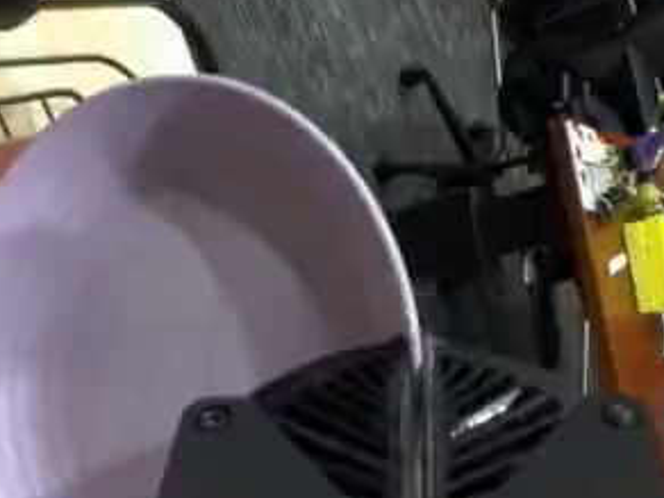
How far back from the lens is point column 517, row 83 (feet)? roughly 6.7 feet
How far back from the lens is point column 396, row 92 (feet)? roughly 8.0 feet
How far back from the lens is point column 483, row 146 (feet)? roughly 8.7 feet
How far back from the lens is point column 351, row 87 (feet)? roughly 7.4 feet
